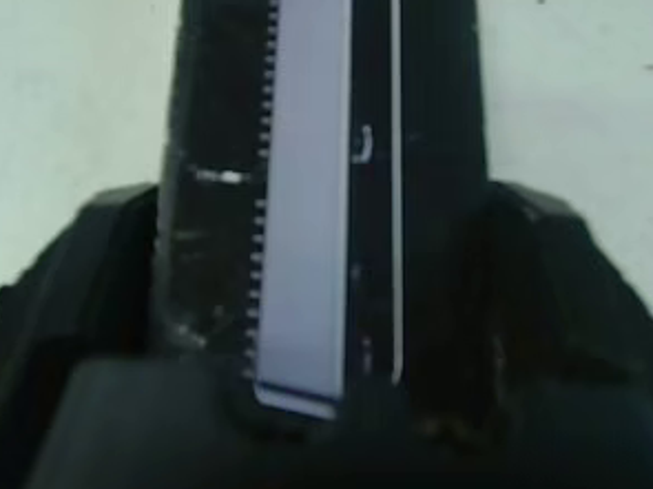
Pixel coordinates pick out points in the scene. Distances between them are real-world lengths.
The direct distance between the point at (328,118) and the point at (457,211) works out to 3 centimeters.
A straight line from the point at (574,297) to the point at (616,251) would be 7 centimeters long.
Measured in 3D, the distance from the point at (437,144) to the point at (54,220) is 7 centimeters.
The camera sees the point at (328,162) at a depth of 11 centimeters.
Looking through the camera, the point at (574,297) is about 8 centimeters away.
